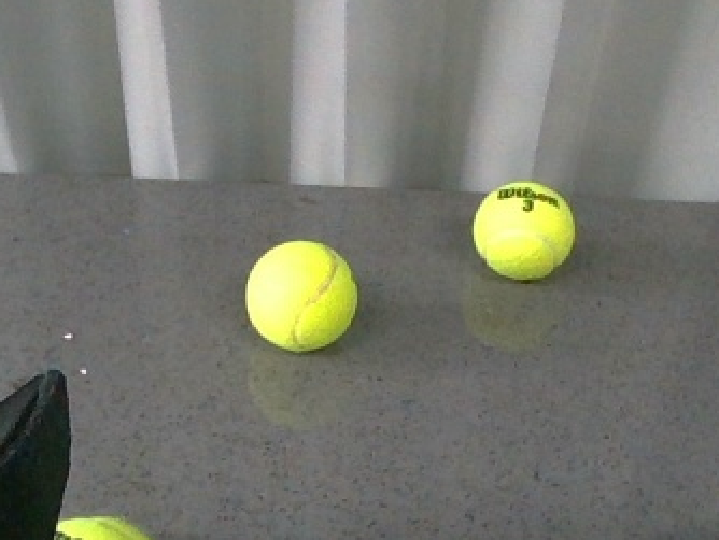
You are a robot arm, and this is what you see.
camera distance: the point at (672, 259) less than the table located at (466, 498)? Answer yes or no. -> no
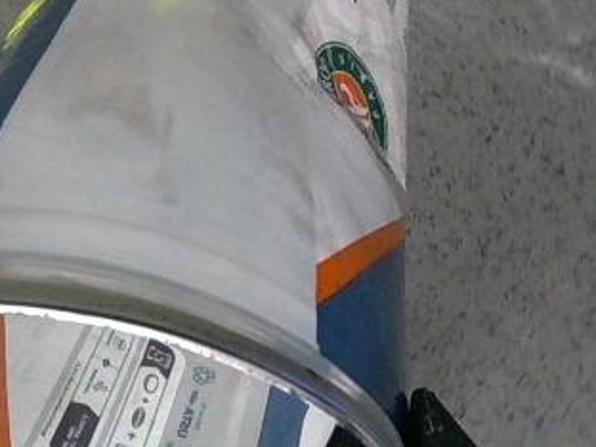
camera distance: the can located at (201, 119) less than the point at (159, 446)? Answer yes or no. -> yes
